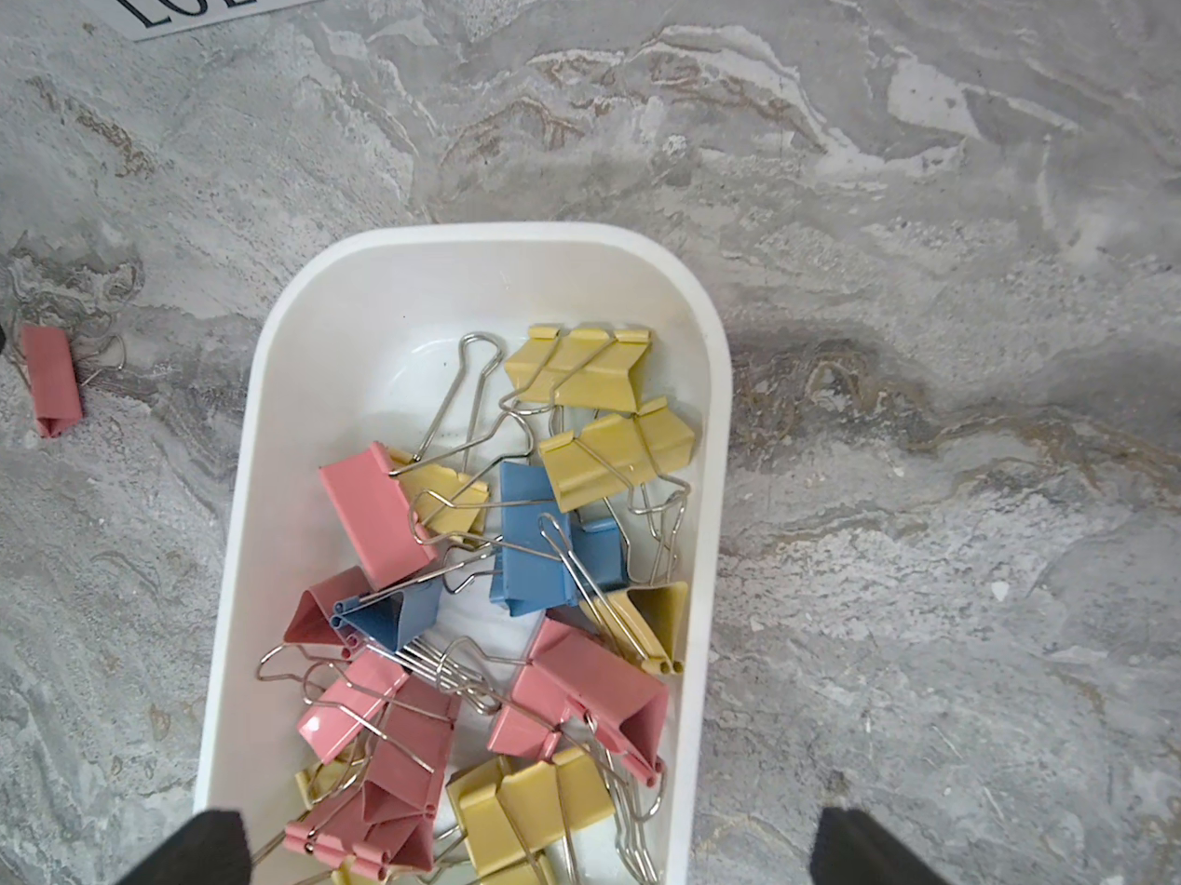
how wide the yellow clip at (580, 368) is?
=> approximately 2.9 centimetres
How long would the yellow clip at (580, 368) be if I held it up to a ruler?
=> approximately 5.1 centimetres
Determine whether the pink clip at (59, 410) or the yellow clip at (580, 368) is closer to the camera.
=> the yellow clip
